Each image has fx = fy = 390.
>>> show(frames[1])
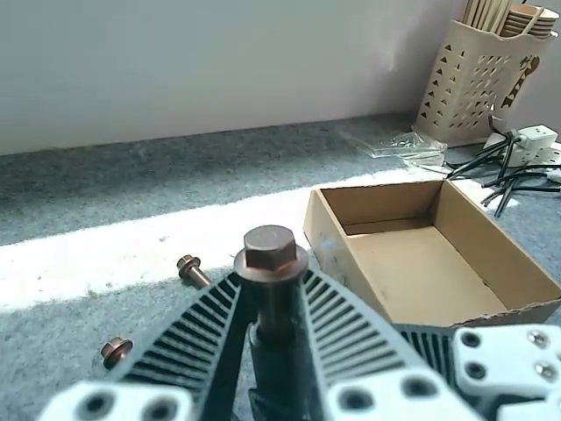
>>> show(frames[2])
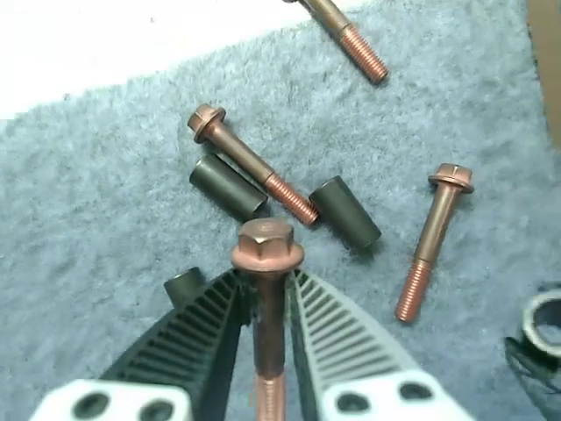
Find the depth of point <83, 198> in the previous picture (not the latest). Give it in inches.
14.7 inches

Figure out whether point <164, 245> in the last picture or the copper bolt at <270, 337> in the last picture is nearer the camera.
the copper bolt at <270, 337> in the last picture

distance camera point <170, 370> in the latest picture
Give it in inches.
3.2 inches

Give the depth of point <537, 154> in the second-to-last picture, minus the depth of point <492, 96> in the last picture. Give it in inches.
14.4 inches

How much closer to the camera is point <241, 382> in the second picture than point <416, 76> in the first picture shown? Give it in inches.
17.0 inches

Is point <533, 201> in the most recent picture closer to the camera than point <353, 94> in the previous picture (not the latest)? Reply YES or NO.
YES

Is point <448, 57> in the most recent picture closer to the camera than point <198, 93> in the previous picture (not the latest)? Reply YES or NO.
YES

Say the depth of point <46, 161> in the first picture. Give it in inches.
16.2 inches

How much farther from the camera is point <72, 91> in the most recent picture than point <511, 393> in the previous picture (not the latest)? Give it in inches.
3.7 inches

